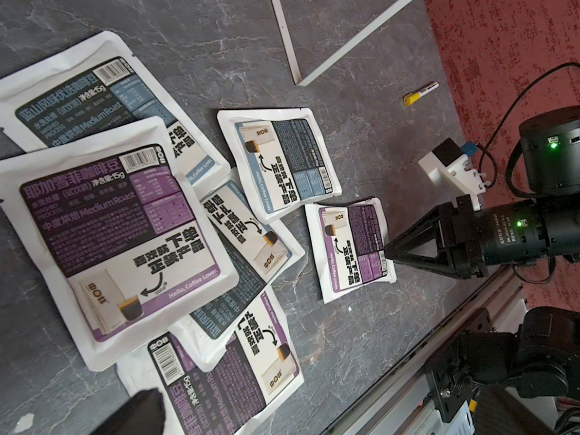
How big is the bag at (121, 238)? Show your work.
Actual span ≈ 12.2 cm
Edge pixels: (69, 143), (169, 324)
Span in pixels = √((169 - 69)² + (324 - 143)²) = 207 px
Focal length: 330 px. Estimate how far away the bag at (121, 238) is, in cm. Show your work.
Distance from the camera = focal length × actual span / span in pixels = 330 × 12.2 / 207 = 19.4 cm
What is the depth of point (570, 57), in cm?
57.9
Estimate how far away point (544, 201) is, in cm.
31.1
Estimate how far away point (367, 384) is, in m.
0.339
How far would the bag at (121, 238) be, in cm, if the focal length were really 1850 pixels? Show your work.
Distance from the camera = focal length × actual span / span in pixels = 1850 × 12.2 / 207 = 109.0 cm
